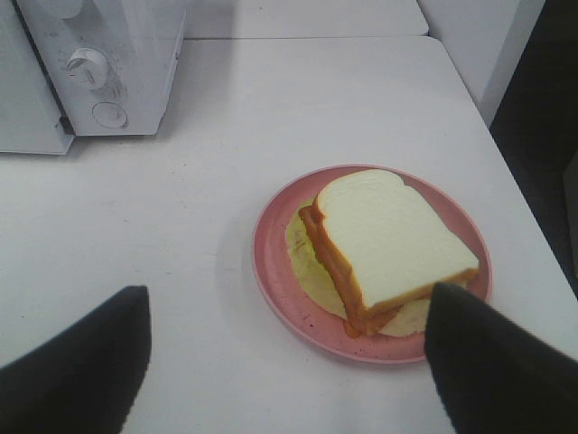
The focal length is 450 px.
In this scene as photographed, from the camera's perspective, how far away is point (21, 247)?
437mm

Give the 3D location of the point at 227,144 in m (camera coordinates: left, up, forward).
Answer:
(0.074, 0.065, 0.540)

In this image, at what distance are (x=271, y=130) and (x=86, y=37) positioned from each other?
22.2cm

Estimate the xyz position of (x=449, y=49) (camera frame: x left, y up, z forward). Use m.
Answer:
(-0.240, 0.224, 0.680)

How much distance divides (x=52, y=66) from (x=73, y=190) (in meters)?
0.13

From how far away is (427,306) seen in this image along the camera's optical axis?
371mm

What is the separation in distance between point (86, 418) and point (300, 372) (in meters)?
0.29

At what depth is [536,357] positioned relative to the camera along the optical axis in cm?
8.2

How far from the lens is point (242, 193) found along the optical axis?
486mm

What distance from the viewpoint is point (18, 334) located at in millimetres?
378

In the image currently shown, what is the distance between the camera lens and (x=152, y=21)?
50.9 cm

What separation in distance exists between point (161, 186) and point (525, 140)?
60.21 inches

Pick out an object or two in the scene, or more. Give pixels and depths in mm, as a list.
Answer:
- plate (272,262): 414 mm
- sandwich (388,245): 375 mm

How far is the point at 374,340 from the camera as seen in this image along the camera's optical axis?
1.211 ft

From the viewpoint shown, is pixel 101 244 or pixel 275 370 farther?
pixel 101 244

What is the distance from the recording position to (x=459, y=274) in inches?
14.36

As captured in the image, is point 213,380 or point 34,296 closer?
point 213,380

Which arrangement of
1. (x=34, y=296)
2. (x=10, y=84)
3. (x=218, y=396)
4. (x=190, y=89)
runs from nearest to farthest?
(x=218, y=396), (x=34, y=296), (x=10, y=84), (x=190, y=89)
